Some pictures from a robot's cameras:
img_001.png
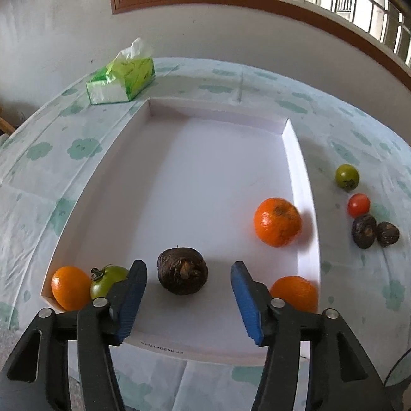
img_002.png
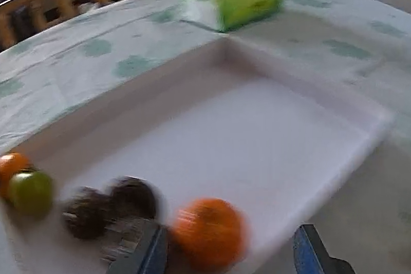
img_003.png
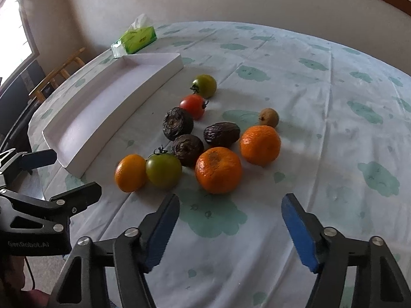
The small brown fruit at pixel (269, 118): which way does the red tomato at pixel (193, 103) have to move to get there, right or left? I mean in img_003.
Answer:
right
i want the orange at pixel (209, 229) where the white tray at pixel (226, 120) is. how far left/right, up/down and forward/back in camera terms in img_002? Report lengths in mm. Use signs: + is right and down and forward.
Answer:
8, -68, 114
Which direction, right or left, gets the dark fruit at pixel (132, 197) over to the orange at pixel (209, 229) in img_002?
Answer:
right
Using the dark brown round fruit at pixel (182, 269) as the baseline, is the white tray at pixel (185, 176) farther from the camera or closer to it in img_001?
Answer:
farther
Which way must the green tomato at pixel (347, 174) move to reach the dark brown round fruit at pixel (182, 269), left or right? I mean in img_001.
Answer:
left
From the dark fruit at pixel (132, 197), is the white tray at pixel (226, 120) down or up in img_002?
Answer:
up
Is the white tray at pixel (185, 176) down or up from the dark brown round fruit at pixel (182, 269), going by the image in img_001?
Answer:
up
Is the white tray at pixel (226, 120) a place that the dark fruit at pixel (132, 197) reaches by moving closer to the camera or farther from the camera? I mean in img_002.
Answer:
farther
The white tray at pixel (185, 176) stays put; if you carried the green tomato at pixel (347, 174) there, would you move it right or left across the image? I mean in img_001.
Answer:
left
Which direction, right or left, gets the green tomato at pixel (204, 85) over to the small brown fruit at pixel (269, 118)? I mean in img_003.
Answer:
right
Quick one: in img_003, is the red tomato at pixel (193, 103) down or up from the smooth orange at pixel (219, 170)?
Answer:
up
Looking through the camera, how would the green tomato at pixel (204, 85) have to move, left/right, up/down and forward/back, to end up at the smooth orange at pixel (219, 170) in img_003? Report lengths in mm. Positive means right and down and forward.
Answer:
26, 106, -87
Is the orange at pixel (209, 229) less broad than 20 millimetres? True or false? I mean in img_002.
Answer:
false
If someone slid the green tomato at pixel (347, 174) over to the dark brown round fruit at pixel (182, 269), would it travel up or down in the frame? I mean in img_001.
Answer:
down
